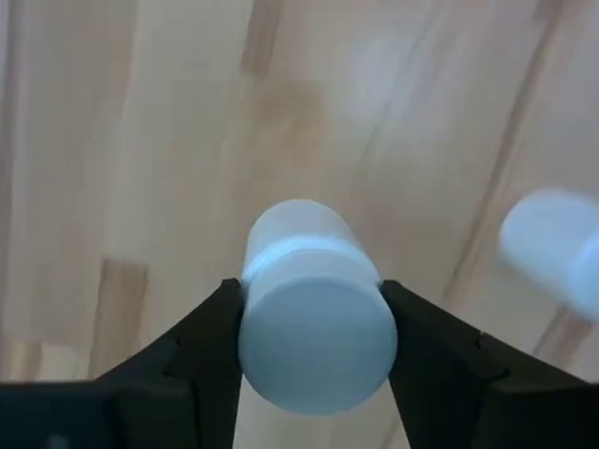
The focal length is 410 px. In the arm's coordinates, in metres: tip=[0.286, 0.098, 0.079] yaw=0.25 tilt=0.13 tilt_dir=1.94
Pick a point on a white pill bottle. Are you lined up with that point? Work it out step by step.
White pill bottle: at (316, 311)
Going straight down, the gripper lands at: (312, 298)
Gap right in the image: about 0.000 m
Gap up in the image: about 0.006 m (as if seen from straight overhead; perspective puts the point's pixel below the landing spot)
Image right, in the arm's axes = (cos(yaw), sin(yaw)) = (cos(0.25), sin(0.25)) = (0.969, 0.247)
Image up, in the arm's axes = (-sin(yaw), cos(yaw)) = (-0.247, 0.969)
Move = gap right * image right + gap up * image up = 0.000 * (0.969, 0.247) + 0.006 * (-0.247, 0.969) = (-0.001, 0.006) m
New position = tip + move = (0.286, 0.098) + (-0.001, 0.006) = (0.285, 0.104) m
Distance to move = sqrt((-0.001)^2 + 0.006^2) = 0.006 m
Lined up (within 0.02 m)? 0.006 < 0.02, so yes
